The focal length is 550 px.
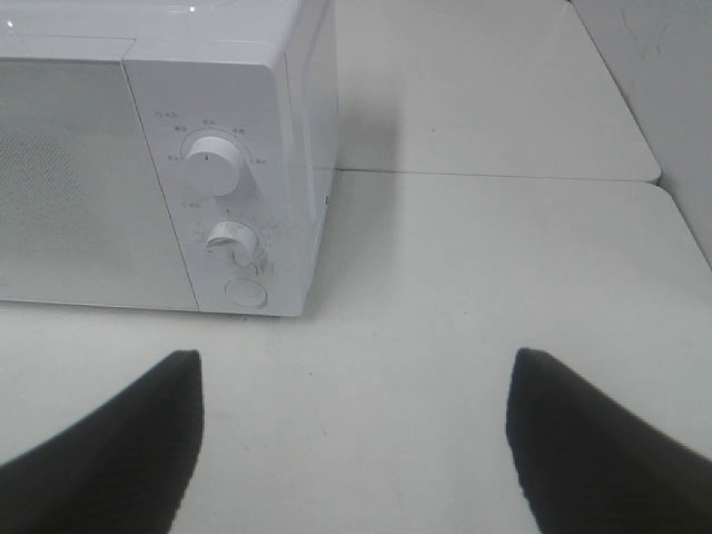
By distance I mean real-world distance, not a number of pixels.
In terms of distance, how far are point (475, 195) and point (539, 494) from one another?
1.806 ft

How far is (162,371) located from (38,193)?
0.371m

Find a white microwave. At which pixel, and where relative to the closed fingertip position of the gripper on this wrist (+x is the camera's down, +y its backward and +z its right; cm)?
(157, 124), offset (-11.0, -24.2, -12.9)

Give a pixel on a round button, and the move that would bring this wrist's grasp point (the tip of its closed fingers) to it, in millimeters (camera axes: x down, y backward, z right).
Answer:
[246, 294], offset (11, -352, -93)

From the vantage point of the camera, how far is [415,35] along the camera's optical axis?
0.959 metres

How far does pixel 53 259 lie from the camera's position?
462 mm

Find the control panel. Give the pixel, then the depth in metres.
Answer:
[250,117], 0.354 metres

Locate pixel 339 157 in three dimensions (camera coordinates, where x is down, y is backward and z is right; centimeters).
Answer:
(-11.0, -69.4, -2.0)

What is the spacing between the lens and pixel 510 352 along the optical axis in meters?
0.477

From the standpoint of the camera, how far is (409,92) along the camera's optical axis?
813mm

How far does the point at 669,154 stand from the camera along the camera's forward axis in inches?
25.58

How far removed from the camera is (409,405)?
1.445 ft

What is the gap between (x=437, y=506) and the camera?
0.383 m

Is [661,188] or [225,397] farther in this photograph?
[661,188]

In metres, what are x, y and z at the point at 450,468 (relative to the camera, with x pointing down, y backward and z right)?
(0.161, -0.402, 0.068)

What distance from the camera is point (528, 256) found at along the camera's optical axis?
56.3cm

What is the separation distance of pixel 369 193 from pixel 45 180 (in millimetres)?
338

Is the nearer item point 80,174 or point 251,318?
point 80,174

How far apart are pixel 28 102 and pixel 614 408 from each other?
0.384m

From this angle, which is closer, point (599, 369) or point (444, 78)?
point (599, 369)
